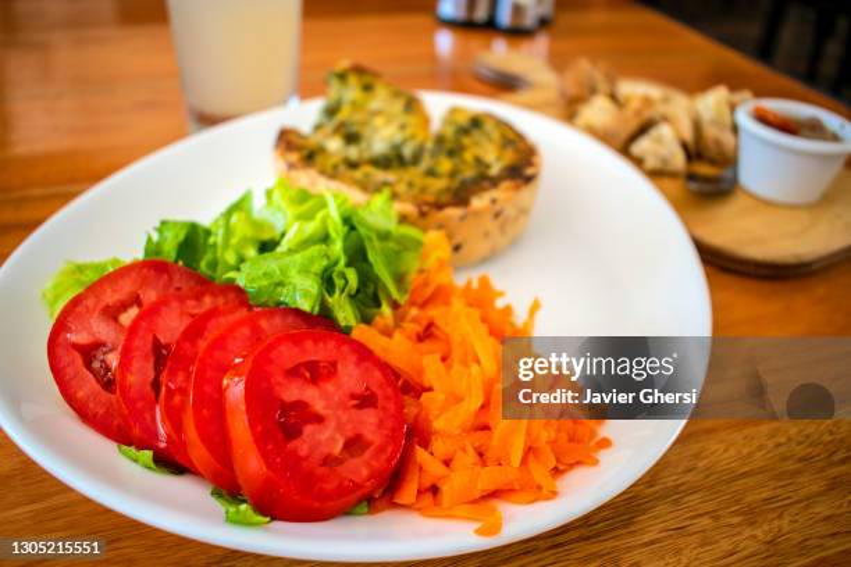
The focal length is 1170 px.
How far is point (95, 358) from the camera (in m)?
0.434
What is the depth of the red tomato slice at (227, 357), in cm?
40.5
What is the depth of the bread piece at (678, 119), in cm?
63.4
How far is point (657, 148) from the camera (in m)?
0.612
